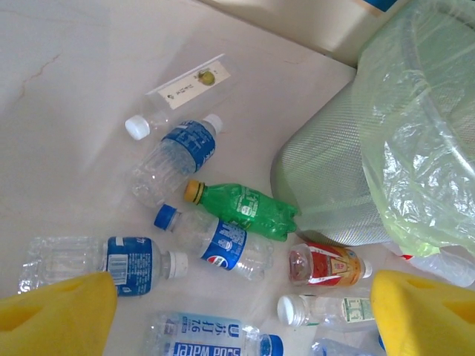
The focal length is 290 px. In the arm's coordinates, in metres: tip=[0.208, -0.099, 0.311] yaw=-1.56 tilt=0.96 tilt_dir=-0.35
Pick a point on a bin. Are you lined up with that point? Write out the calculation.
Bin: at (327, 185)
Going straight down, the gripper lands at: (130, 304)
Error right in the image ~ 0.206 m
Error up in the image ~ 0.136 m
Image right, in the arm's axes = (cos(yaw), sin(yaw)) = (cos(-1.56), sin(-1.56)) = (0.011, -1.000)
Image up, in the arm's axes = (-sin(yaw), cos(yaw)) = (1.000, 0.011)
Move = error right * image right + error up * image up = 0.206 * (0.011, -1.000) + 0.136 * (1.000, 0.011) = (0.138, -0.205) m
Target = tip + move = (0.208, -0.099) + (0.138, -0.205) = (0.346, -0.304) m
Distance to move = sqrt(0.138**2 + (-0.205)**2) = 0.247 m
Lined up (within 0.02 m)? 0.247 >= 0.02, so no
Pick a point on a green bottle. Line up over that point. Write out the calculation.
Green bottle: at (244, 210)
Going straight down, the gripper lands at: (130, 304)
Error right in the image ~ 0.121 m
Error up in the image ~ 0.112 m
Image right, in the arm's axes = (cos(yaw), sin(yaw)) = (cos(-1.56), sin(-1.56)) = (0.011, -1.000)
Image up, in the arm's axes = (-sin(yaw), cos(yaw)) = (1.000, 0.011)
Move = error right * image right + error up * image up = 0.121 * (0.011, -1.000) + 0.112 * (1.000, 0.011) = (0.113, -0.120) m
Target = tip + move = (0.208, -0.099) + (0.113, -0.120) = (0.321, -0.219) m
Distance to move = sqrt(0.113**2 + (-0.120)**2) = 0.165 m
Already lined up (within 0.02 m)? 0.165 >= 0.02, so no
